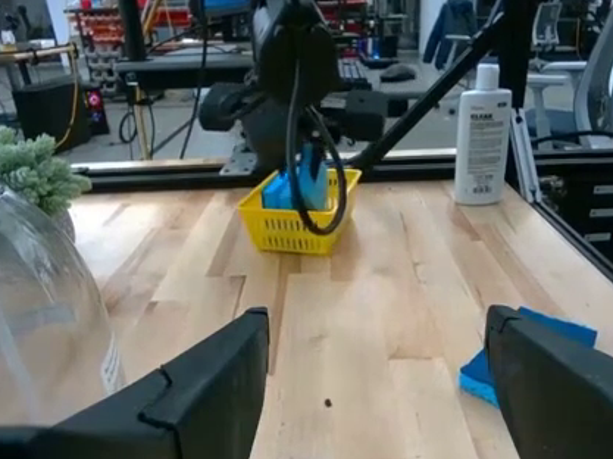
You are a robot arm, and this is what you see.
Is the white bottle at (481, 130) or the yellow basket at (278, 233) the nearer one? yellow basket
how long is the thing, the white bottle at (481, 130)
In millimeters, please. 181
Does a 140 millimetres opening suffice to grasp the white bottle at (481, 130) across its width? yes
